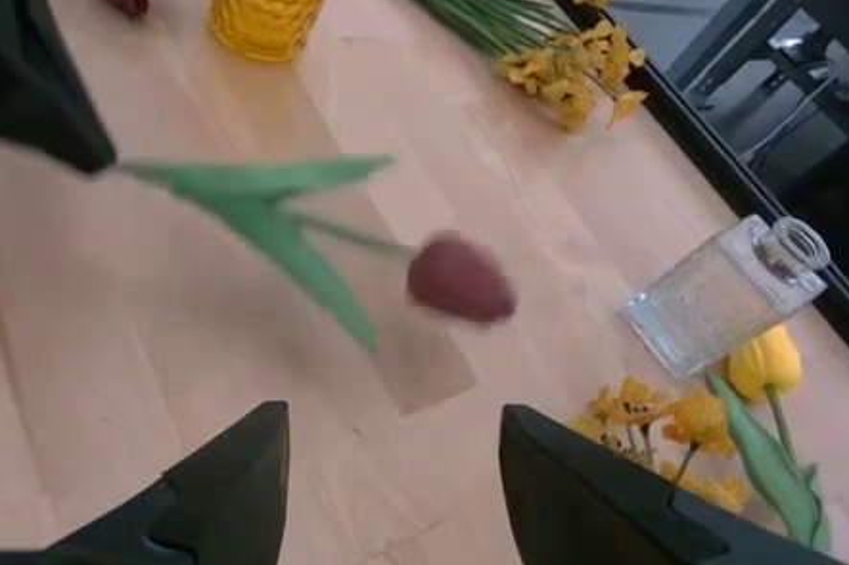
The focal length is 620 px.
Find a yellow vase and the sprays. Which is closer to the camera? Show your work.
Yellow vase: at (271, 8), depth ≈ 34.0 cm
Sprays: at (566, 56), depth ≈ 43.2 cm
Comparison: 34.0 < 43.2
Answer: yellow vase
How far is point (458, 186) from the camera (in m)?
0.37
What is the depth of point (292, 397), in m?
0.26
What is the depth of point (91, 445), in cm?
22.1
